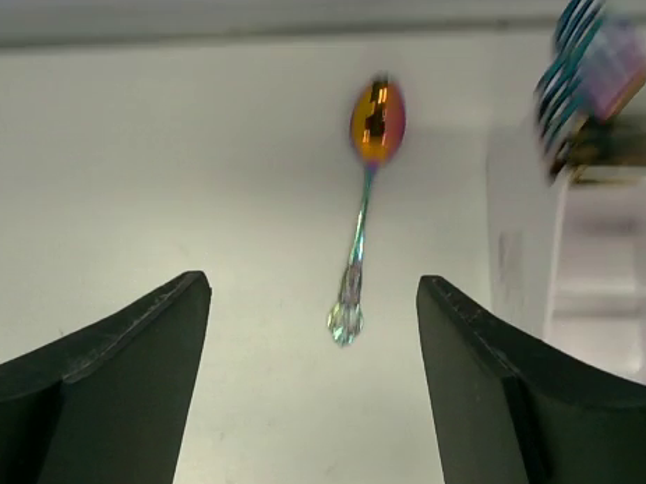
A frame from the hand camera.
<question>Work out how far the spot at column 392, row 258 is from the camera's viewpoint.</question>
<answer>35.4 cm</answer>
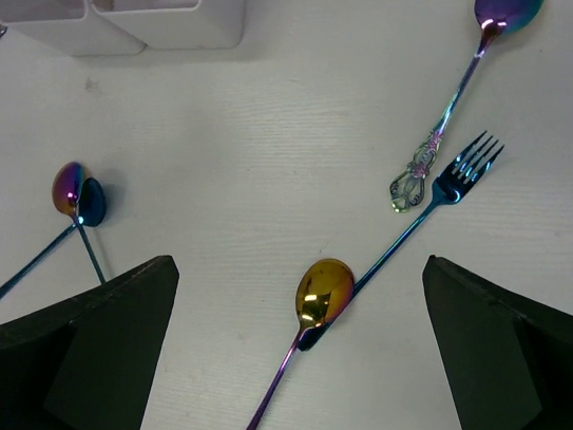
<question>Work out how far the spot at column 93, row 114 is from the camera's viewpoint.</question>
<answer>39.6 cm</answer>
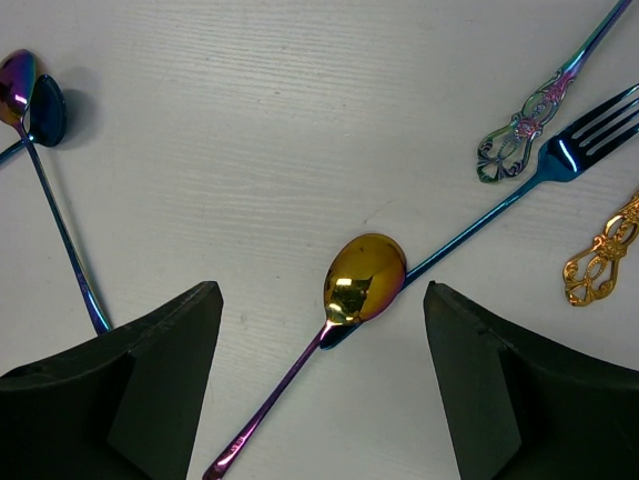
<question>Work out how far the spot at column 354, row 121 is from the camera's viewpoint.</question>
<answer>24.4 cm</answer>
